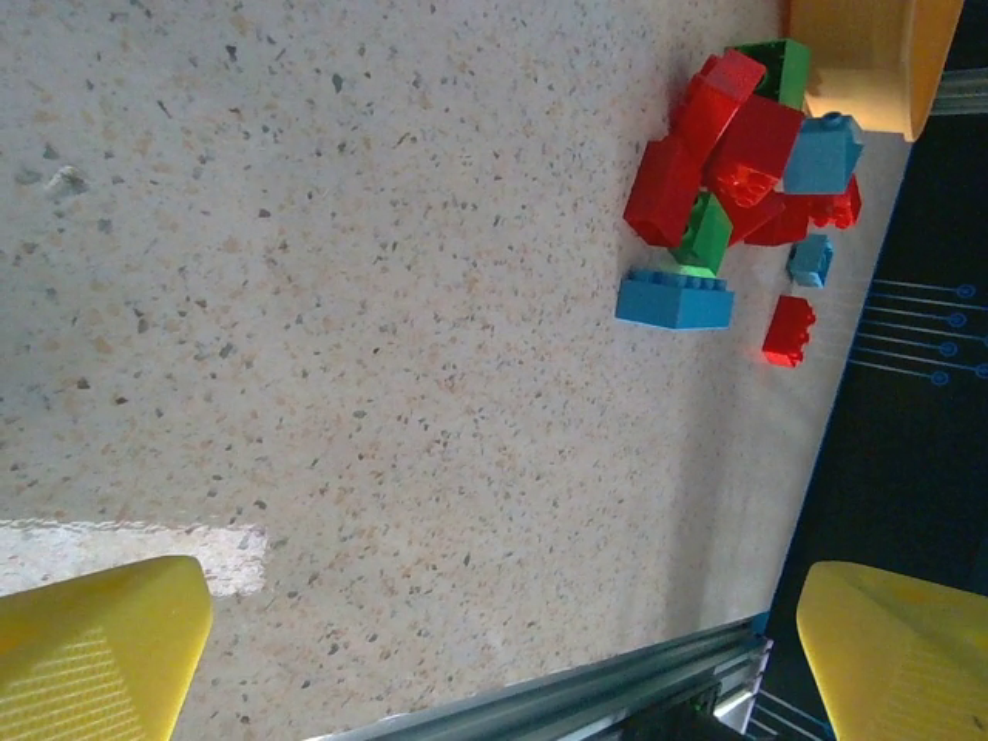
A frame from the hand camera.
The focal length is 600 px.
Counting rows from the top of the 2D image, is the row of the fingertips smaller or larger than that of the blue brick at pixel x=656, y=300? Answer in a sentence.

The row number is larger for the fingertips.

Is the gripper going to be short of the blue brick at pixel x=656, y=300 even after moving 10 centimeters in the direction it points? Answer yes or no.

Yes.

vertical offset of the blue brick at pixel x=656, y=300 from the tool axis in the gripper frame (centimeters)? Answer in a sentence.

Shift 2.2 centimeters down.

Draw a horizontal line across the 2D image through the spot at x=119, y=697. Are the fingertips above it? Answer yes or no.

Yes.

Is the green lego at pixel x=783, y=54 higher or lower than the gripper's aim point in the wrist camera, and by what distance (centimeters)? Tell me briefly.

7.8 centimeters up in the tool frame.

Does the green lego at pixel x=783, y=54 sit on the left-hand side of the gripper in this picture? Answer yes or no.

No.

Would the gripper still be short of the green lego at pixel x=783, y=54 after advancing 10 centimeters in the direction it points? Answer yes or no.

Yes.

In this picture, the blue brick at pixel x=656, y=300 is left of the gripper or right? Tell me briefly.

Right, judging by the image.

